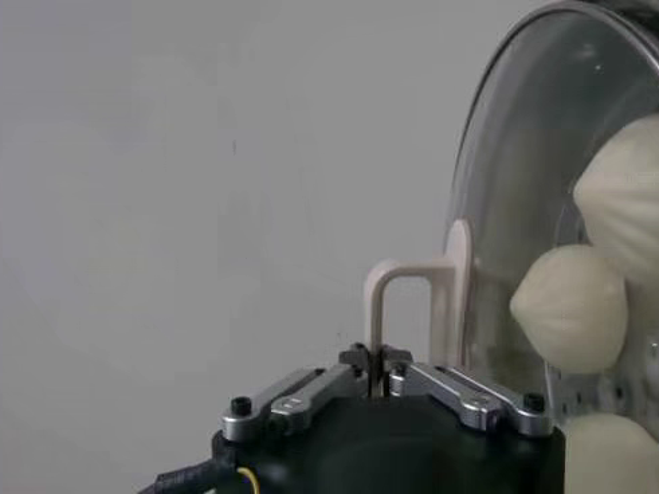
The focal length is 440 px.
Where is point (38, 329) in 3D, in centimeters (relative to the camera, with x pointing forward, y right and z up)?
(58.4, -37.8, -10.7)

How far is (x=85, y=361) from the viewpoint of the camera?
1.920 ft

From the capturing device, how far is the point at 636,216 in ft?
0.613

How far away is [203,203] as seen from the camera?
56.0 cm

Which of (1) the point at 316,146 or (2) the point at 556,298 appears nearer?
(2) the point at 556,298

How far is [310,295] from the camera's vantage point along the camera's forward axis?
565 mm

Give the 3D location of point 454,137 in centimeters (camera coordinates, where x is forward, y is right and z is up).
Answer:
(53.2, 15.2, 13.2)

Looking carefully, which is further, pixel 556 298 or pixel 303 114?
pixel 303 114

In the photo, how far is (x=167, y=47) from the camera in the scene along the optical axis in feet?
1.790

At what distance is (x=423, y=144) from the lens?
0.537 m

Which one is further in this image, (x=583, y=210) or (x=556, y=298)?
(x=556, y=298)

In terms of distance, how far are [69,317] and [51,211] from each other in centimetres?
13.7

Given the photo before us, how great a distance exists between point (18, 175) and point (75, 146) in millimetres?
83

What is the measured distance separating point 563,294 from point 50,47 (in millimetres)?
625

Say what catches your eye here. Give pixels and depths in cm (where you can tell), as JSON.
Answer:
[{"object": "flat whitish handle", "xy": [442, 309]}, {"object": "plain pale wall", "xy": [146, 189], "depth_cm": 56.3}, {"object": "cover", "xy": [529, 148]}]

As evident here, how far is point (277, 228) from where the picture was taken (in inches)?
21.96

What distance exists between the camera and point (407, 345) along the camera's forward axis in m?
0.568

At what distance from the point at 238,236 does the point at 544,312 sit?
386 mm
